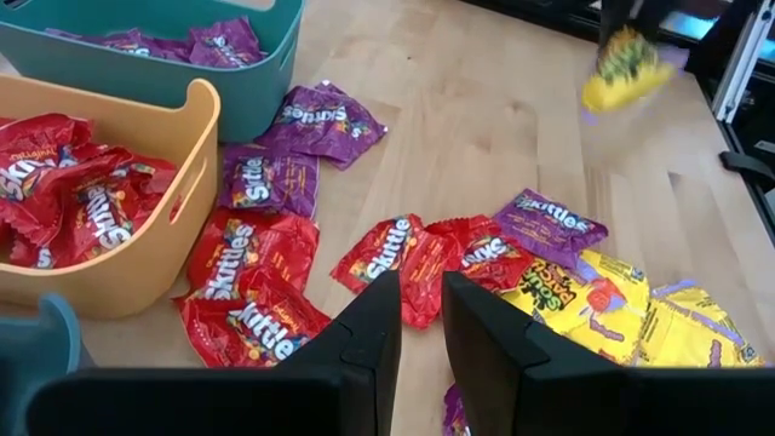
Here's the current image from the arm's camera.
width of the purple candy packet at <555, 234>: 6.8 centimeters
the red candy packet at <248, 332> observed depth: 21.4 centimeters
real distance the orange bin at <112, 285> to the purple candy packet at <555, 234>: 28.0 centimeters
